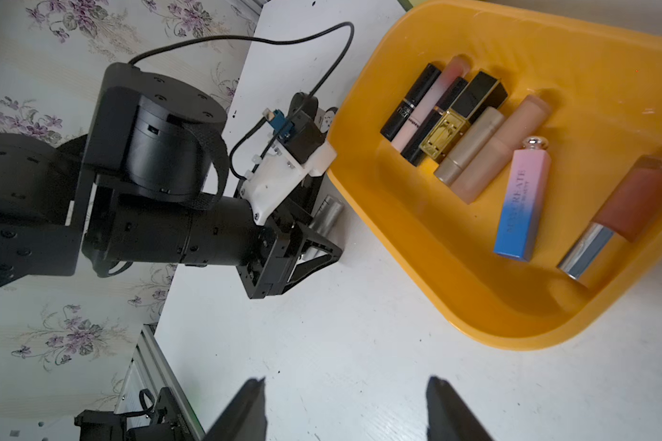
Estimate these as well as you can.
**Question:** Suppose a half-photo thumbnail must include the pink-and-blue tube. Which half, right or left, should it show? Answer in JSON.
**Answer:** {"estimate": "right"}

**Question:** Hit the pink-and-blue tube sideways toward the nearest side edge of the frame. Which way is that, left or right? Answer in JSON.
**Answer:** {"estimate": "right"}

**Question:** Swinging the camera left or right would put the silver cap at (587, 251) closer to the centre of view. Which is it? Answer in JSON.
**Answer:** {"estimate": "right"}

